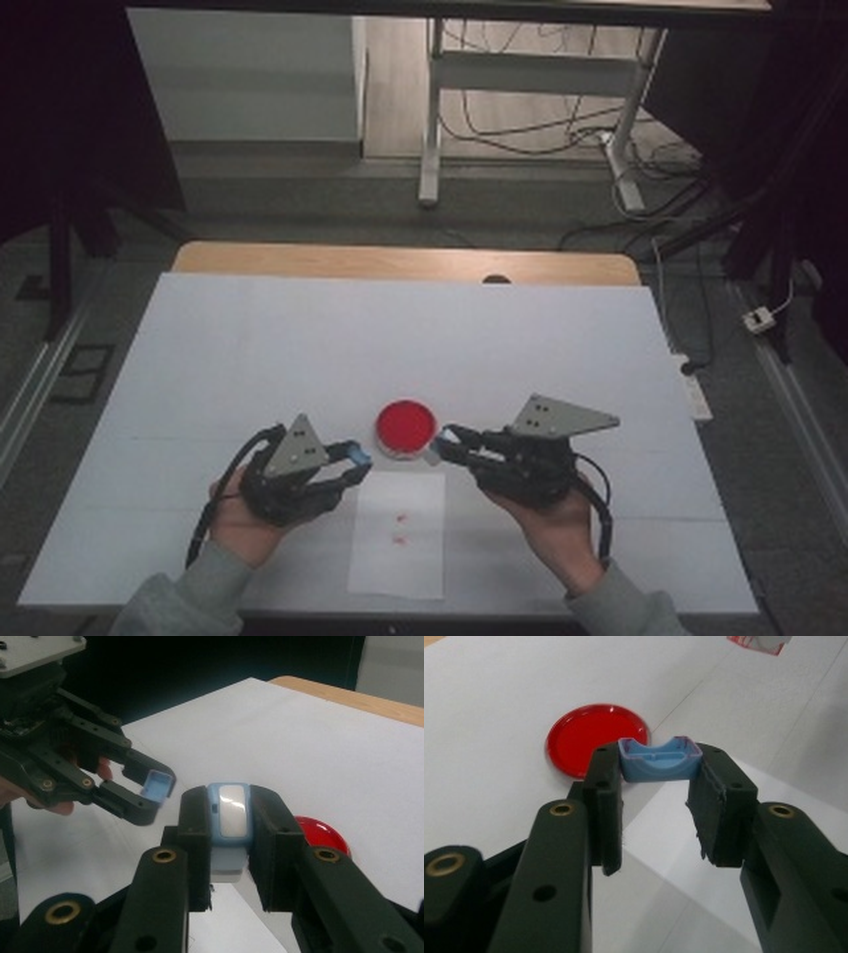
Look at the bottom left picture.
How much distance lies between the small blue-and-white case at x=231, y=817 and the spot at x=361, y=765, point to point? Round it.
=> ~30 centimetres
Of the spot at x=72, y=770 and the small blue-and-white case at x=231, y=817, which is a longer way from the camera?
=> the spot at x=72, y=770
Along the viewing direction, how far away is the spot at x=277, y=744? Round it.
=> ~40 centimetres
